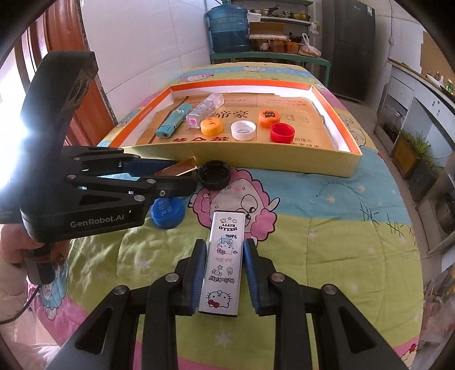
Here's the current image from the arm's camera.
Input: Please work out how wide the black cap at pixel [215, 172] is. (Unit: centimetres)
Output: 3.0cm
Input: Depth of the Hello Kitty lighter at pixel [223, 269] from the viewer? (Unit: centimetres)
Output: 10.8cm
Input: farther from camera: the blue cap at pixel [168, 211] or the black cap at pixel [215, 172]?
Output: The black cap
